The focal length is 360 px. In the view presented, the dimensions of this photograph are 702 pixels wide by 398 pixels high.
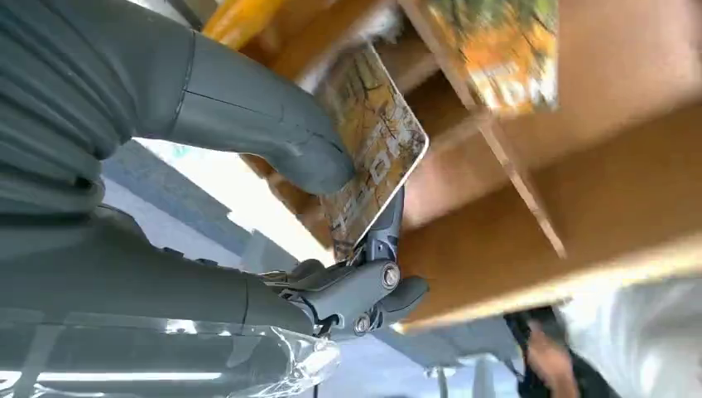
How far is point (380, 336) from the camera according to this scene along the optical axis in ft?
9.674

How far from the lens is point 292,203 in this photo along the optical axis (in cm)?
18.1

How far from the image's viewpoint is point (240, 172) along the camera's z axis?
0.301m
